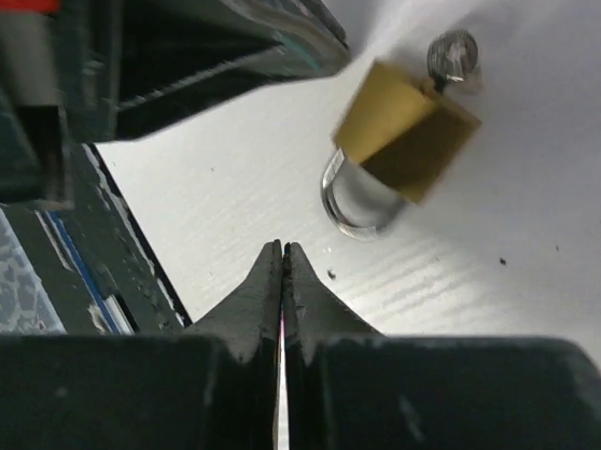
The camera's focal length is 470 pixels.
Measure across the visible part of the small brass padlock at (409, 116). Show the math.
Physical span: about 7.8 cm
Edge pixels: (331, 218), (471, 37)
Span in the image = sqrt((471 - 331)^2 + (218 - 37)^2) = 229 px
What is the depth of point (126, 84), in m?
0.11
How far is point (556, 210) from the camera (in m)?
0.13
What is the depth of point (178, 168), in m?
0.22
